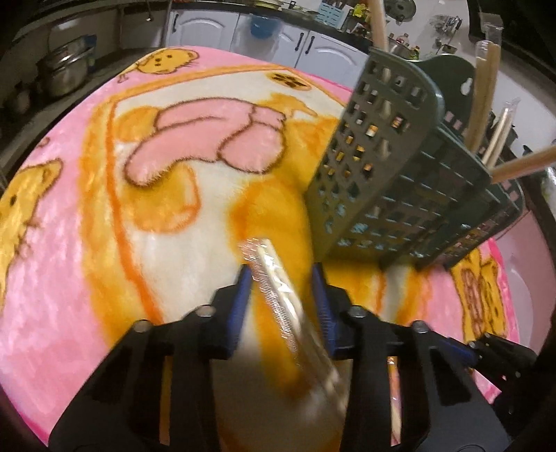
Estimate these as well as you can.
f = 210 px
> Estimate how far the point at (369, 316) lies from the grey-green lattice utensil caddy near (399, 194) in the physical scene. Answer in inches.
2.2 inches
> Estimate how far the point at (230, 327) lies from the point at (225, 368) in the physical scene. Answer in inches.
1.4 inches
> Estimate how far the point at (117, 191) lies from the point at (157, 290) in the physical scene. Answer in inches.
3.1 inches
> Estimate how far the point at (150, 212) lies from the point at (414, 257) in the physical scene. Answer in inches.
7.9 inches
